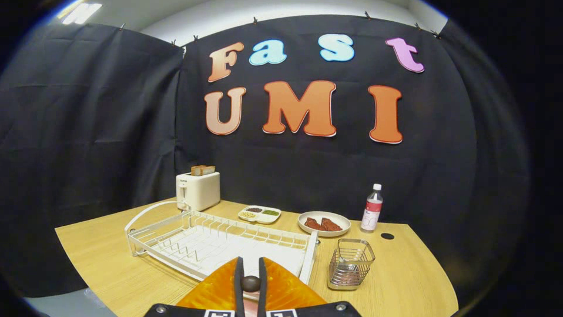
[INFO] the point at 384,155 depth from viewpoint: 75.6 cm
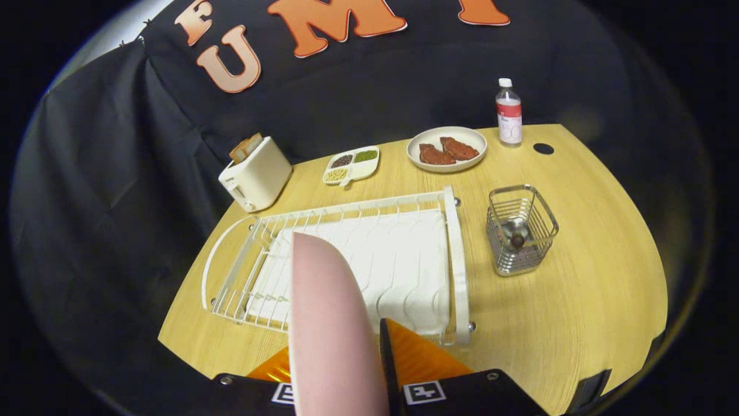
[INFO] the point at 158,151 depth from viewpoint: 69.6 cm
